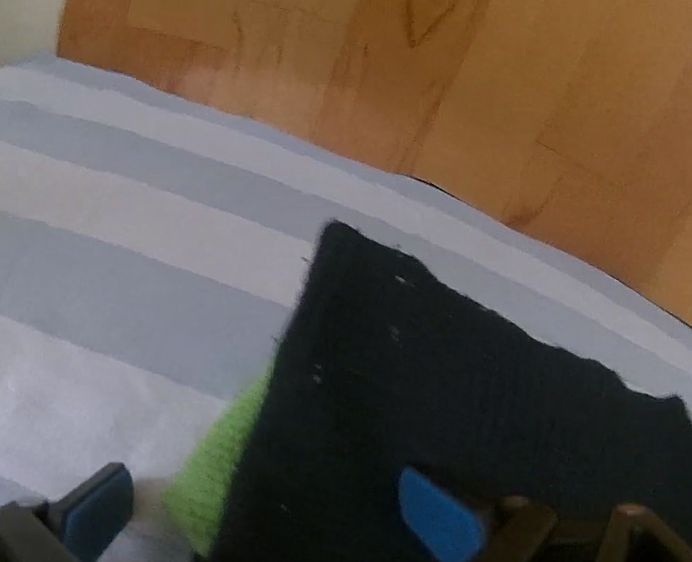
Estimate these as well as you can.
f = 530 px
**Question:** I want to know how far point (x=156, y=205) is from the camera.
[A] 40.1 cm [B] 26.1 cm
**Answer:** [B] 26.1 cm

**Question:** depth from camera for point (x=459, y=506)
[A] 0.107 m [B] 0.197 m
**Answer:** [A] 0.107 m

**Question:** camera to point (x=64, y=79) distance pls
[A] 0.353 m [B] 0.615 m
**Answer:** [A] 0.353 m

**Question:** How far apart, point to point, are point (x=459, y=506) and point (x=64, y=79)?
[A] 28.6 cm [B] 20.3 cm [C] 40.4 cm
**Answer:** [C] 40.4 cm

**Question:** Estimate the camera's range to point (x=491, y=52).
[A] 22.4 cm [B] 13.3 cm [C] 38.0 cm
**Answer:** [C] 38.0 cm

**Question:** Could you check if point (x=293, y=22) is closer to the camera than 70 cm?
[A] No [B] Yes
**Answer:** [B] Yes

